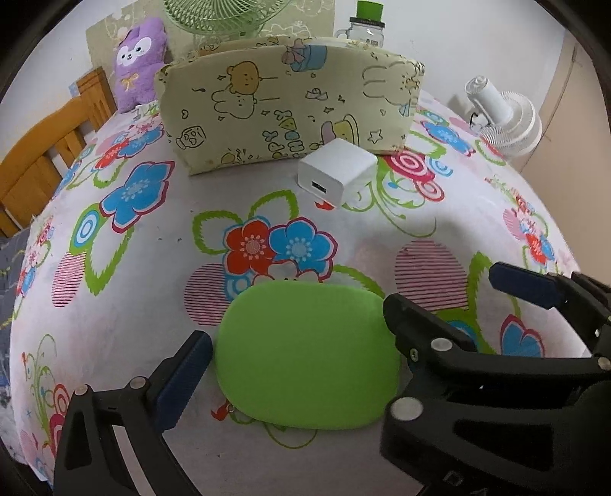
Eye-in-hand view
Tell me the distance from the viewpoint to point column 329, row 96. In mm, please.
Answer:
132 millimeters
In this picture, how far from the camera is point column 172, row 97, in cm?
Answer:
10.3 centimeters
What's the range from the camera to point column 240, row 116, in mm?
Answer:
134 millimeters
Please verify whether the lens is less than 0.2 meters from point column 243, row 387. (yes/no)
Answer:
Yes
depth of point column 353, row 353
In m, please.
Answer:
0.102 meters
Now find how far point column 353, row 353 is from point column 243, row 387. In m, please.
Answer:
0.053 meters
